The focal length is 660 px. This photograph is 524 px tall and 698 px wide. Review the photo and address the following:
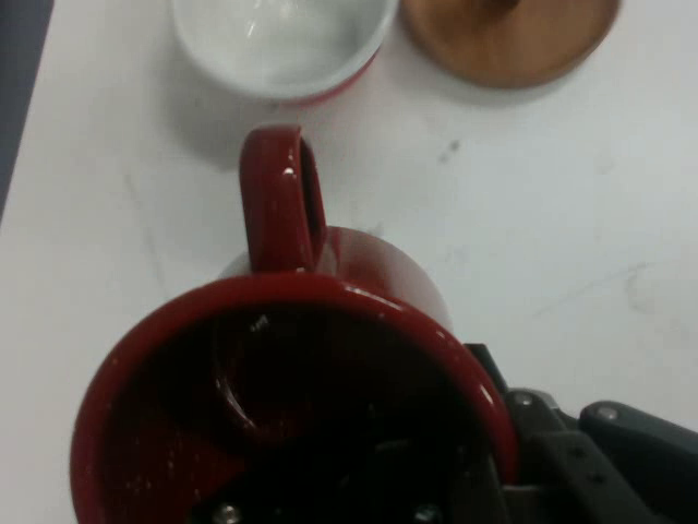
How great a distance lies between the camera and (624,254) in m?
0.418

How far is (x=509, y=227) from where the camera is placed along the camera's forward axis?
1.409ft

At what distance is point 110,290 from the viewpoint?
0.453m

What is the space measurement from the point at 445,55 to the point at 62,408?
348mm

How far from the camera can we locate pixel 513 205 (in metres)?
0.432

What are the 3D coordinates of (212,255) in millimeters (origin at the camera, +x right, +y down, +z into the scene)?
(-94, -4, 452)

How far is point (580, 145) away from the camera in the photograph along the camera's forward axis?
440 millimetres

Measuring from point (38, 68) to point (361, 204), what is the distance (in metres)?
0.266

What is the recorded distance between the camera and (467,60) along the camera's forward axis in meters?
0.449

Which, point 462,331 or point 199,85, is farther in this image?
point 199,85

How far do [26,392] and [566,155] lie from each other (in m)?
0.392

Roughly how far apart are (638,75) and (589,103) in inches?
1.48

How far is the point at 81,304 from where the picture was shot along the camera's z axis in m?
0.452

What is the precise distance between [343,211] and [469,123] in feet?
0.342

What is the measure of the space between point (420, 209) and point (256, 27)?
7.07 inches

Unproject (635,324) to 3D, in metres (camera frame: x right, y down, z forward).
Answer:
(0.175, 0.039, 0.409)

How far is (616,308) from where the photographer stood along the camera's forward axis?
412 mm

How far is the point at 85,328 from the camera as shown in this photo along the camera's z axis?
448mm

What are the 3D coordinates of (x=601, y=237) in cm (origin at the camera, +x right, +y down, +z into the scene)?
(16.0, -1.5, 42.2)
